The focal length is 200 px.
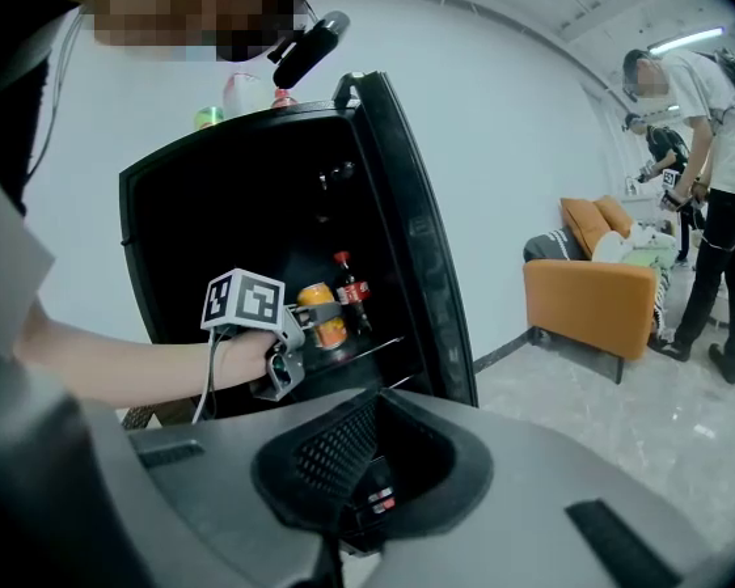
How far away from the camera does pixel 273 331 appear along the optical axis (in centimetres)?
21.9

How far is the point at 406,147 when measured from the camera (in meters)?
0.195

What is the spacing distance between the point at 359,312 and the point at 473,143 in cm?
105.0

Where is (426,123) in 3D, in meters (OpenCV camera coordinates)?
(0.258, -0.800, 0.723)

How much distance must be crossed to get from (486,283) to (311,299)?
2.917 feet

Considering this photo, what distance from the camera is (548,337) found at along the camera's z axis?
912 millimetres

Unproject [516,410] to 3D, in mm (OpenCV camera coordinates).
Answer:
(656, 530, 661)

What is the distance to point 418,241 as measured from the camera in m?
0.217

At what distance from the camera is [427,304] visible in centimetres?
23.2

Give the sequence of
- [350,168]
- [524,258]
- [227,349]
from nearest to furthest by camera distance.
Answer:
[227,349]
[350,168]
[524,258]

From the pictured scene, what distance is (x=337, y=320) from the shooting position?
13.05 inches

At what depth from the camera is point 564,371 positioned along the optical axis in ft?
2.287

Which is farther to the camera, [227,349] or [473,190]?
[473,190]

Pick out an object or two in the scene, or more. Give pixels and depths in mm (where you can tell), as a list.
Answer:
- orange sofa (594, 292)
- dark black fridge (227, 214)
- can (328, 333): 324 mm
- fridge door (412, 240): 219 mm
- standing person (708, 161)

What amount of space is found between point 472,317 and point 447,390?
76.2 cm

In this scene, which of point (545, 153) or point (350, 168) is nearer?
point (350, 168)

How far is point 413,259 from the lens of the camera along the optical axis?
22.4cm

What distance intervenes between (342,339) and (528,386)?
996mm
